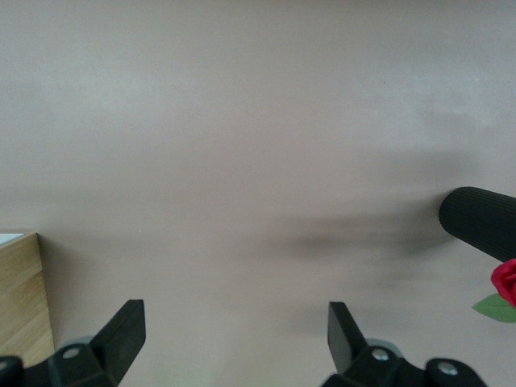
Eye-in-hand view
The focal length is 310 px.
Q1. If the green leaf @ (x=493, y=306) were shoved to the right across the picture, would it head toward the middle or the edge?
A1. the edge

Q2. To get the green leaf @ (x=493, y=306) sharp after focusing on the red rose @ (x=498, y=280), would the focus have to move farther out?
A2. yes

